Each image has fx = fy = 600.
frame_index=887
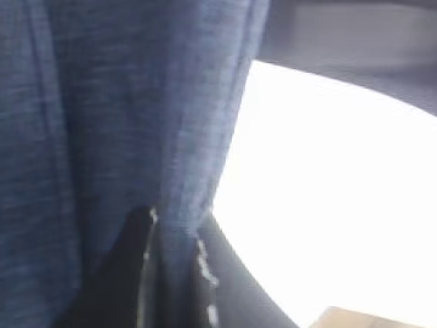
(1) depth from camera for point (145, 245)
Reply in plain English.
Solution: From the viewpoint of this photo, point (145, 245) is 100 millimetres away.
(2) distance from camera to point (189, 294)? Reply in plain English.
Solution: Point (189, 294) is at a depth of 98 millimetres.
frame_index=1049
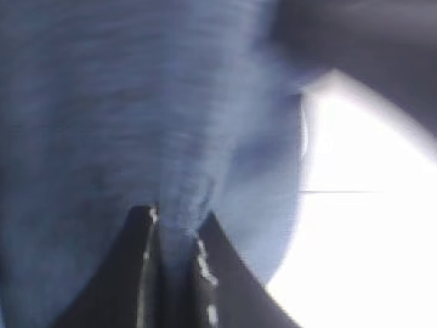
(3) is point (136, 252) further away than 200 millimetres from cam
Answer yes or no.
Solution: no
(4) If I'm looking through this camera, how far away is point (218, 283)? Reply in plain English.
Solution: In this image, the depth of point (218, 283) is roughly 90 millimetres.
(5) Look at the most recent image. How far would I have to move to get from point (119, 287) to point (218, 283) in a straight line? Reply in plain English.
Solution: As the crow flies, point (119, 287) to point (218, 283) is 14 millimetres.
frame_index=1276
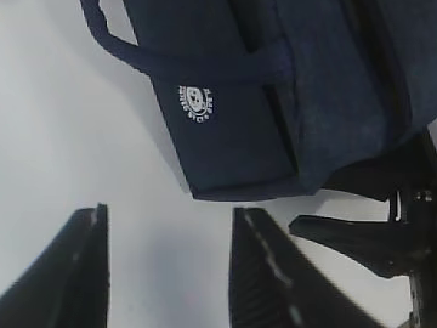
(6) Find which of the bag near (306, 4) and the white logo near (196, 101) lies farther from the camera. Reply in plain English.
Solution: Between the bag near (306, 4) and the white logo near (196, 101), the one lying at greater depth is the white logo.
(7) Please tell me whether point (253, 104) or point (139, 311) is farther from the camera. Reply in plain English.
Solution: When point (253, 104) and point (139, 311) are compared by camera distance, the farther is point (139, 311).
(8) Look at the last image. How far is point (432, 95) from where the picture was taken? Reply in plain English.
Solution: Point (432, 95) is at a depth of 317 millimetres.
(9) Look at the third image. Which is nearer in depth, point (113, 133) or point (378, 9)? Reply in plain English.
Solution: Between point (113, 133) and point (378, 9), the one that comes first in depth is point (378, 9).
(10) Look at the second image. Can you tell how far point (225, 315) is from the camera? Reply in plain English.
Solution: Relative to the camera, point (225, 315) sits at a depth of 82 millimetres.
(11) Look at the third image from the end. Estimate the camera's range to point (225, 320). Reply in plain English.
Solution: The camera is separated from point (225, 320) by 82 millimetres.
